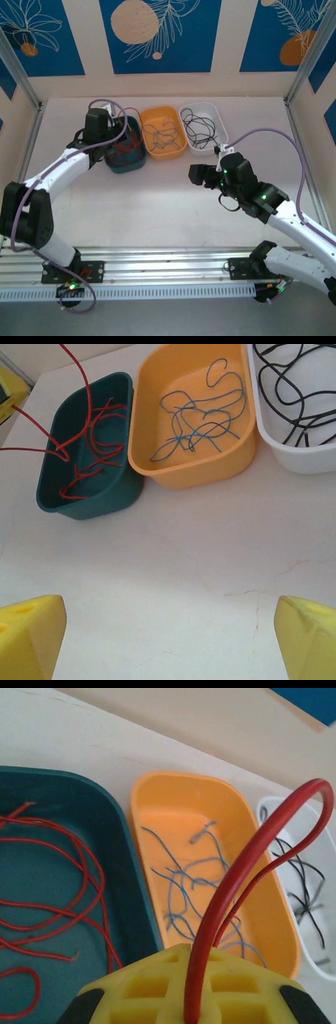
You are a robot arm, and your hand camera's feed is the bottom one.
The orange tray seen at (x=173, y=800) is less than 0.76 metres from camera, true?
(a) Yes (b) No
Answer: a
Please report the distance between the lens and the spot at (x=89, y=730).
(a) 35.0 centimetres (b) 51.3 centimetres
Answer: a
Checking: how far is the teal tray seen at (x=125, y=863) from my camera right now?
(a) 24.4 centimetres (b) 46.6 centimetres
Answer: a
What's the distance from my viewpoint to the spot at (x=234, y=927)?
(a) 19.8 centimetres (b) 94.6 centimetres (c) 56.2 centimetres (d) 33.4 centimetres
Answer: d
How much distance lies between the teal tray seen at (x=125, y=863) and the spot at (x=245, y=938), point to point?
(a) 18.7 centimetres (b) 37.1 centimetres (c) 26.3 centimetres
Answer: a
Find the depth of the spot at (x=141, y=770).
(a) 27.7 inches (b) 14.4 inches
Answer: b
